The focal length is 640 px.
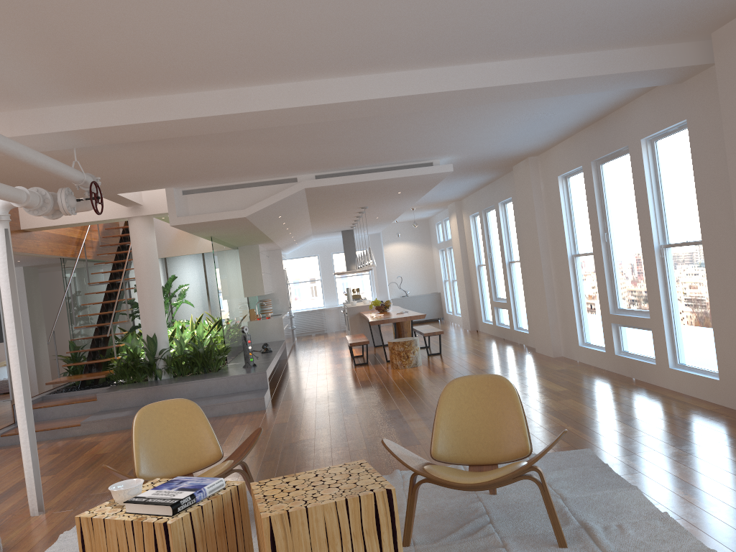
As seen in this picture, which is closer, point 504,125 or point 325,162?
point 504,125

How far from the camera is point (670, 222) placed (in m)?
5.78

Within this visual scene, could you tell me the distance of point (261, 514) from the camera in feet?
8.20

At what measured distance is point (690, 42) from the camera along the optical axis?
4.65 meters

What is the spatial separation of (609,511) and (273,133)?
3837 mm

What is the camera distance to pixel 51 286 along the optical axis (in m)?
12.8

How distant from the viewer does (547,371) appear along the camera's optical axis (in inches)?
300

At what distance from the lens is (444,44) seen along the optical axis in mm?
4066

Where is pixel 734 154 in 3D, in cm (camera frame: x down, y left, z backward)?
(-84, -255, -443)

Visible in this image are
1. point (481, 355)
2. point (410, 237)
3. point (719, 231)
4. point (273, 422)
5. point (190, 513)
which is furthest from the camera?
point (410, 237)

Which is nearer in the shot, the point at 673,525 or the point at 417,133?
the point at 673,525

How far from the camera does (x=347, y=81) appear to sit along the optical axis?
4.47 m

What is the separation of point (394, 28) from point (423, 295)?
13.2 metres

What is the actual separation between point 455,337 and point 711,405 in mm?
7286

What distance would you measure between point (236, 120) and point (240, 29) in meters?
1.21

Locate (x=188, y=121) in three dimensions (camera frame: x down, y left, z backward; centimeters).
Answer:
(-108, 126, -447)

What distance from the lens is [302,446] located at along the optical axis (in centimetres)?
552

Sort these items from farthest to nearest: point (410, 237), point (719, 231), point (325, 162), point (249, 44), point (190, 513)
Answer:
point (410, 237)
point (325, 162)
point (719, 231)
point (249, 44)
point (190, 513)

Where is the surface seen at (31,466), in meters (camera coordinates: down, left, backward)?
(1.35, 2.39, -4.52)

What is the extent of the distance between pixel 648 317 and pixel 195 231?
18.2ft

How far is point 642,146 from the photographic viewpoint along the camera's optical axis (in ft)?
19.3

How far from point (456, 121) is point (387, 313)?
5681mm

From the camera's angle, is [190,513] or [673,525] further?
[673,525]
